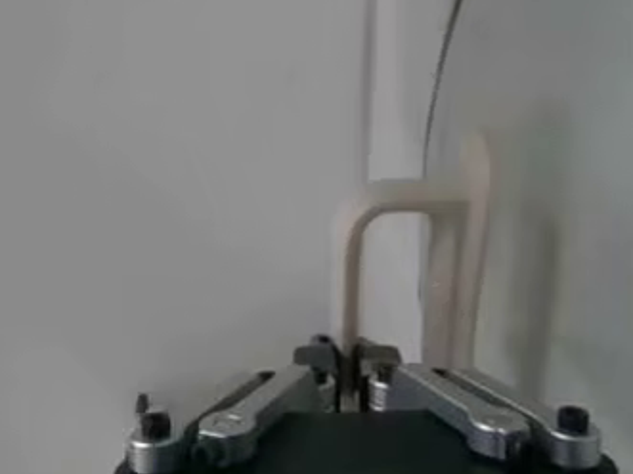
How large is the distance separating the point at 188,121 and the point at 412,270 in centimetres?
24.6

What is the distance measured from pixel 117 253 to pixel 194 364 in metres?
0.133

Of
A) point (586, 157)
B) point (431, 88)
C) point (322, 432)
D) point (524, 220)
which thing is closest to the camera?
point (322, 432)

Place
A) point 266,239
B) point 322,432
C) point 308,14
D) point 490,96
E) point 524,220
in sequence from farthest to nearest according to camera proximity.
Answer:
point 266,239 > point 308,14 > point 490,96 > point 524,220 > point 322,432

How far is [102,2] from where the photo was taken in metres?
0.502

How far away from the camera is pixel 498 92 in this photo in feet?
0.841

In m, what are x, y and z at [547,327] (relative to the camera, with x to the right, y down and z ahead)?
(0.082, 0.032, 0.225)

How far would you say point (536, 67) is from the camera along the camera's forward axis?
0.726 feet

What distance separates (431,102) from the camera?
1.074 ft

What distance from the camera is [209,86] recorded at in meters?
0.534

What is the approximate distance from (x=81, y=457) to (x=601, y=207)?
2.000ft

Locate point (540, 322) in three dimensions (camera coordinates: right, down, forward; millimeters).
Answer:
(84, 31, 237)

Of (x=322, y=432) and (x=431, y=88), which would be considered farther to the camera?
(x=431, y=88)

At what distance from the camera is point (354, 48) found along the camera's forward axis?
0.533 metres

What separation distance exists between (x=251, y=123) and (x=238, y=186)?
2.30 inches

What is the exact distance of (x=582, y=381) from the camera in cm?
20.0

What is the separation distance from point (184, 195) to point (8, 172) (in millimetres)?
153

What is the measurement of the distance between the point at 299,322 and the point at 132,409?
7.49 inches

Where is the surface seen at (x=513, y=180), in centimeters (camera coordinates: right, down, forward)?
(7.7, -2.2, 24.7)

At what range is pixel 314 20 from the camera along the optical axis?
0.524m

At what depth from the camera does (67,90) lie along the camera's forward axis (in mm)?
523

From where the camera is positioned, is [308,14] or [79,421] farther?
[79,421]

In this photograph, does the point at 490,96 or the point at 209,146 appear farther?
the point at 209,146
